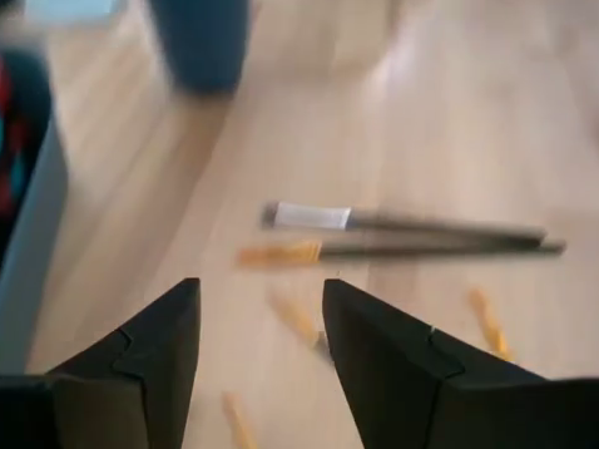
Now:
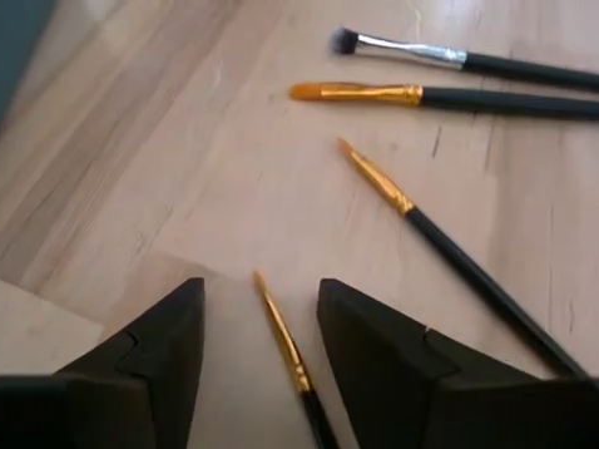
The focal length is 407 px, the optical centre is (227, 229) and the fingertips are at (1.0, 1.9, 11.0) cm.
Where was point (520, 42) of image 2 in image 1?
[386, 199]
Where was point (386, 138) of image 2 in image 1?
[300, 286]
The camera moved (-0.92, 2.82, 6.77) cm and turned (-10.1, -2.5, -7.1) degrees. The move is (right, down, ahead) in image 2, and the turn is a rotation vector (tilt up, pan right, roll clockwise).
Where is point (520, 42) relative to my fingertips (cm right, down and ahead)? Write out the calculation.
Match in image 1: (386, 199)
Lens distortion: small
Corrected for the turn = (386, 199) rotated by (10.1, 2.5, 7.1) degrees = (418, 146)
Parallax in y = 146 − 42 = 104 px
Pixels from centre = 146 − 229 = -83 px
Depth = (focal length × move down − pixels from centre × move ahead) ÷ parallax = (407 × 2.82 − (-83) × 6.77) ÷ 104 = (1147.74 − (-561.91)) ÷ 104 = 1709.65 ÷ 104 = 16.4 cm
Right of the camera ≈ 12.0 cm
Down from the camera ≈ -7.7 cm
From the fingertips = (right, down, depth) − fingertips = (12.0, -7.7, 16.4) − (1.0, 1.9, 11.0) = (11.0, -9.6, 5.4) cm
Is that point where the fingertips would close? no
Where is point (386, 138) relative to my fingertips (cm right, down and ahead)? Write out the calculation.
Match in image 1: (300, 286)
Lens distortion: small
Corrected for the turn = (300, 286) rotated by (10.1, 2.5, 7.1) degrees = (314, 224)
Parallax in y = 224 − 138 = 86 px
Pixels from centre = 224 − 229 = -5 px
Depth = (focal length × move down − pixels from centre × move ahead) ÷ parallax = (407 × 2.82 − (-5) × 6.77) ÷ 86 = (1147.74 − (-33.85)) ÷ 86 = 1181.59 ÷ 86 = 13.7 cm
Right of the camera = (x − centre x) × depth ÷ focal length = (386 − 227) × 13.7 ÷ 407 = 5.4 cm
Down from the camera = (y − centre y) × depth ÷ focal length = (138 − 229) × 13.7 ÷ 407 = -3.1 cm
From the fingertips = (right, down, depth) − fingertips = (5.4, -3.1, 13.7) − (1.0, 1.9, 11.0) = (4.4, -5.0, 2.7) cm
Is that point where the fingertips would close? no
